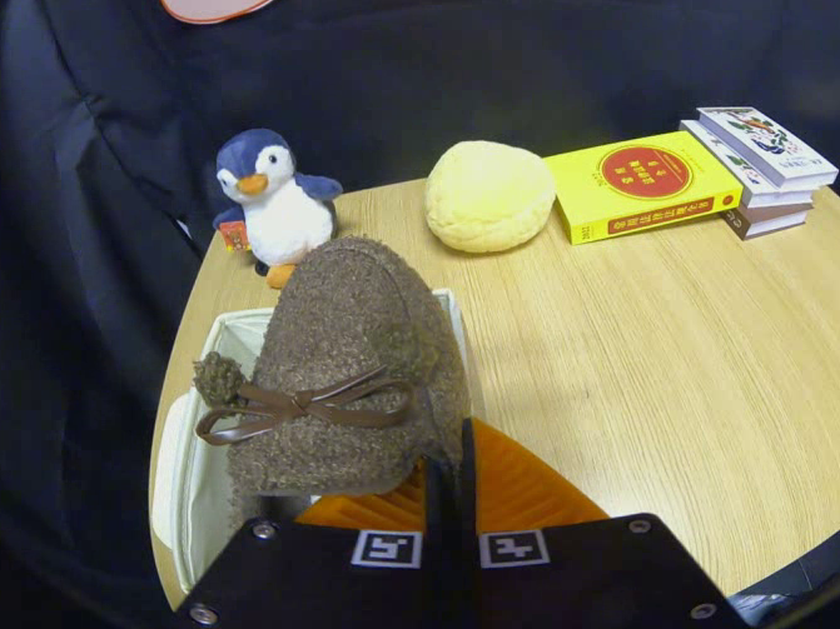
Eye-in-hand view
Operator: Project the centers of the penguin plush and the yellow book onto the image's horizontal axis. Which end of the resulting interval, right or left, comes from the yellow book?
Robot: Right.
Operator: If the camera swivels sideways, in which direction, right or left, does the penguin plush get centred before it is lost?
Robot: Left.
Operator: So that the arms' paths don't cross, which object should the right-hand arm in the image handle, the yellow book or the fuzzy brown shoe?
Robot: The yellow book.
